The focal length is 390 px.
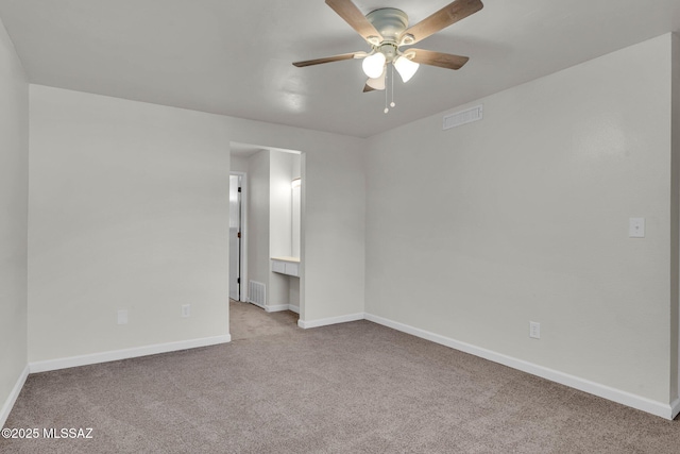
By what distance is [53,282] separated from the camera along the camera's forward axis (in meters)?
3.22

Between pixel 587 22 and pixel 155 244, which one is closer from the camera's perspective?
pixel 587 22

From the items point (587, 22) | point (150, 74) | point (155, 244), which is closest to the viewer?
point (587, 22)

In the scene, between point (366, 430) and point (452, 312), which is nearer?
point (366, 430)

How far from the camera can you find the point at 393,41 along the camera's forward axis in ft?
7.23

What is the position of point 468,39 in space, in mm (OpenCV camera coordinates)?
(804, -1174, 2451)

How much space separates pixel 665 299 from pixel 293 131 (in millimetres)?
3647

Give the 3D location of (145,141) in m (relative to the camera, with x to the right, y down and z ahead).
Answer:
(-1.82, -0.79, 3.65)

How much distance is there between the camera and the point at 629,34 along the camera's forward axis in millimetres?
2404

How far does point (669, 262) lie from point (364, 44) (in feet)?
7.66

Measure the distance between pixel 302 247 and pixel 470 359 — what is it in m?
2.18

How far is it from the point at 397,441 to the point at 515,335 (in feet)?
5.34

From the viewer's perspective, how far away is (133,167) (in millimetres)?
3584

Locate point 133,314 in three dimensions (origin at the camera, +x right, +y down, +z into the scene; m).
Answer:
(-1.89, 0.80, 3.57)

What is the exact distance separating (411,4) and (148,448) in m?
2.72

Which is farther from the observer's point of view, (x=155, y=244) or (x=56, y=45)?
(x=155, y=244)

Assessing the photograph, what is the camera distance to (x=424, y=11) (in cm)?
212

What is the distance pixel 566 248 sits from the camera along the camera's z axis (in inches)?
115

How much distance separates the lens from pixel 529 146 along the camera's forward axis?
3164 millimetres

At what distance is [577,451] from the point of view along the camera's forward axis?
81.0 inches

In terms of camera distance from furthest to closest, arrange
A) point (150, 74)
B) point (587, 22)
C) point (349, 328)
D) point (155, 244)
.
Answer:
point (349, 328)
point (155, 244)
point (150, 74)
point (587, 22)

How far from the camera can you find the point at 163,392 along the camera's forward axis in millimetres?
2775

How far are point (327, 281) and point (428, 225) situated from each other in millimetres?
1413
